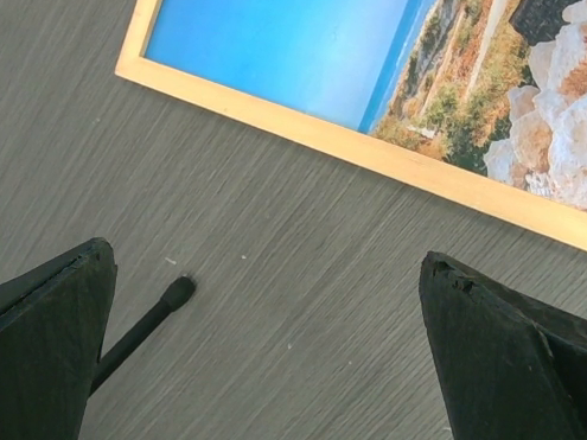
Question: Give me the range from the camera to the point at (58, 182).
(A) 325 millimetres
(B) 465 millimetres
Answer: B

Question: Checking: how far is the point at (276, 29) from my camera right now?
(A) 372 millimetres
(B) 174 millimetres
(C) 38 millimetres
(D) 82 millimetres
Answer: A

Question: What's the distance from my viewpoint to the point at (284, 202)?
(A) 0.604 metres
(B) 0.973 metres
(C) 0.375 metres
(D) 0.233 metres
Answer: C

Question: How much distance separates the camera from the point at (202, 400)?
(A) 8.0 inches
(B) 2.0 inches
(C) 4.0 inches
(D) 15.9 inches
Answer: D

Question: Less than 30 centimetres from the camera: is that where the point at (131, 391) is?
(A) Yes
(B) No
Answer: B

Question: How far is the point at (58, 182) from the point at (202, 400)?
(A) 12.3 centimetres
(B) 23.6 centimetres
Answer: B

